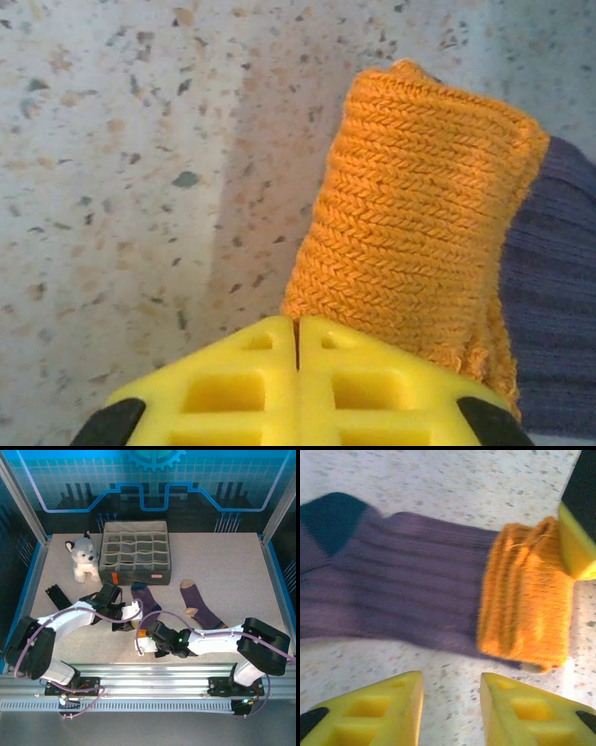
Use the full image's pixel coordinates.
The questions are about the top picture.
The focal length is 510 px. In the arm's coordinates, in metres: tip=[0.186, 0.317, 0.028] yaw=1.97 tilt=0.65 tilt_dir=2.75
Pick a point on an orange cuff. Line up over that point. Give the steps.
Orange cuff: at (412, 203)
Where the gripper would land: (256, 313)
Error right in the picture ≈ 0.018 m
Error up in the picture ≈ 0.026 m
Picture right, in the arm's axes = (cos(yaw), sin(yaw)) = (cos(1.97), sin(1.97)) = (-0.389, 0.921)
Picture up, in the arm's axes = (-sin(yaw), cos(yaw)) = (-0.921, -0.389)
Move = error right × picture right + error up × picture up = 0.018 × (-0.389, 0.921) + 0.026 × (-0.921, -0.389) = (-0.031, 0.006) m
New position = tip + move = (0.186, 0.317) + (-0.031, 0.006) = (0.155, 0.323) m
Length of the move = √((-0.031)² + 0.006²) = 0.032 m
Lined up before the move (within 0.02 m)? 0.032 ≥ 0.02, so no
